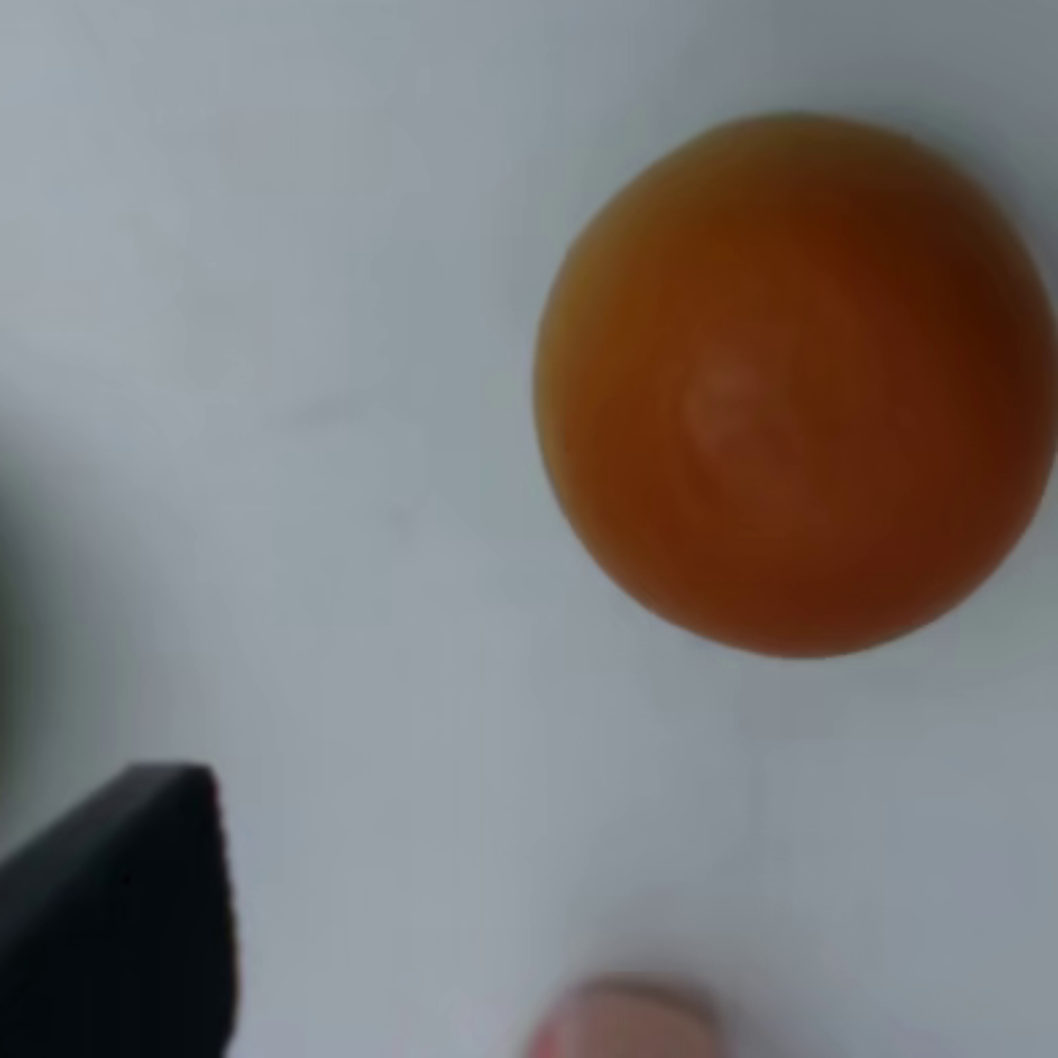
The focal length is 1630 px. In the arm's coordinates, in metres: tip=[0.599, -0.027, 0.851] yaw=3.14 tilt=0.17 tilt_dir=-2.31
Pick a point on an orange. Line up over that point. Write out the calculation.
Orange: at (802, 380)
Where the gripper would land: (708, 534)
Gap right in the image ≈ 0.011 m
Gap up in the image ≈ 0.017 m
Image right, in the arm's axes = (cos(yaw), sin(yaw)) = (cos(3.14), sin(3.14)) = (-1.000, 0.002)
Image up, in the arm's axes = (-sin(yaw), cos(yaw)) = (-0.002, -1.000)
Move = gap right × image right + gap up × image up = 0.011 × (-1.000, 0.002) + 0.017 × (-0.002, -1.000) = (-0.011, -0.017) m
New position = tip + move = (0.599, -0.027) + (-0.011, -0.017) = (0.588, -0.044) m
Length of the move = √((-0.011)² + (-0.017)²) = 0.02025 m
Lined up before moving (within 0.02 m)? 0.02025 ≥ 0.02, so no
